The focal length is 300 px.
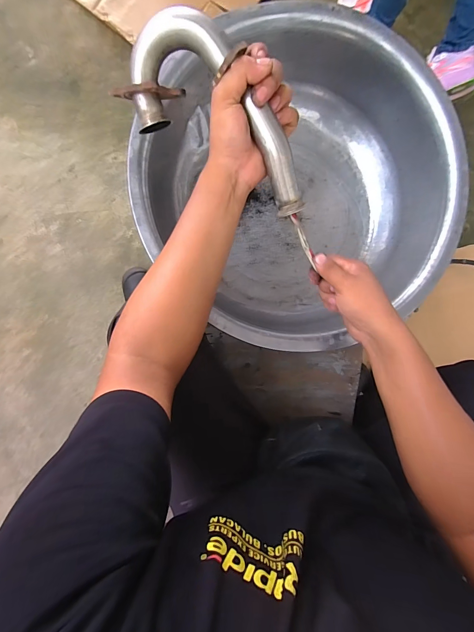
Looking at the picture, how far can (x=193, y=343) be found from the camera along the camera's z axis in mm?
344

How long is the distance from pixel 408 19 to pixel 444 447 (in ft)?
4.40

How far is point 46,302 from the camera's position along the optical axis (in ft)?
2.82

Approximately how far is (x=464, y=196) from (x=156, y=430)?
56.1cm

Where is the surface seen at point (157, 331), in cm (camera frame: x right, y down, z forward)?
(-8.4, 1.7, 30.9)

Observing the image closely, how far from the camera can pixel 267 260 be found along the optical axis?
0.60 m

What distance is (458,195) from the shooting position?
48.7cm

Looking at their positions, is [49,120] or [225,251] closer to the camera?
[225,251]

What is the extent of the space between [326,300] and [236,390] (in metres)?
0.20

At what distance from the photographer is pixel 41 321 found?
2.824 feet

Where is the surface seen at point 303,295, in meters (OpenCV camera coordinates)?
(0.131, -0.039, 0.598)

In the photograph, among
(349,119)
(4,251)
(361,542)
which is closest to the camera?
(361,542)

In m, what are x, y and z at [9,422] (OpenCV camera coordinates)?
(-0.677, 0.318, 0.853)

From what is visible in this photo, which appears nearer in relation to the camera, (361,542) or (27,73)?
(361,542)

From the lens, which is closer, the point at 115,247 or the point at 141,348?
the point at 141,348

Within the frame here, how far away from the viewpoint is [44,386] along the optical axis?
871 mm

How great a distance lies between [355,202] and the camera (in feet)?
2.01

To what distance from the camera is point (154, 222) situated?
43.6 cm

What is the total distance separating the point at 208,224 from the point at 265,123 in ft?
0.39

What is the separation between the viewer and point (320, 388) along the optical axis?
61.1 centimetres

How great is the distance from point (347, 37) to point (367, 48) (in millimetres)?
37

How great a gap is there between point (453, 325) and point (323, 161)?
0.73 metres

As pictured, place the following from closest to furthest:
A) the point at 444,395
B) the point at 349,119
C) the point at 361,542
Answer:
the point at 361,542 → the point at 444,395 → the point at 349,119
